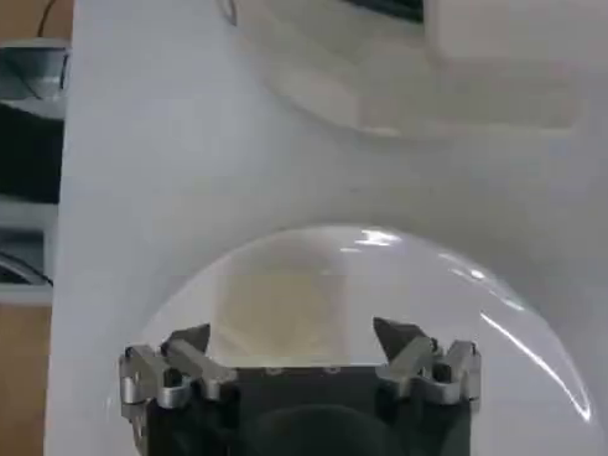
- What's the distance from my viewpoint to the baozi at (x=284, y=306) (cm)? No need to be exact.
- I'd estimate 26 centimetres.
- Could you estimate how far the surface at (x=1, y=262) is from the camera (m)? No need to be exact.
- Close to 0.77 metres.
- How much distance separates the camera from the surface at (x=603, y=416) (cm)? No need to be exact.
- Maybe 27 centimetres.
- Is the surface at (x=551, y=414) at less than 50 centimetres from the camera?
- Yes
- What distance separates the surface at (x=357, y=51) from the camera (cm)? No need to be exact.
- I'd estimate 29 centimetres.
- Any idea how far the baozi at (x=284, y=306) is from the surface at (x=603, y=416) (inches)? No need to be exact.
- Close to 9 inches.
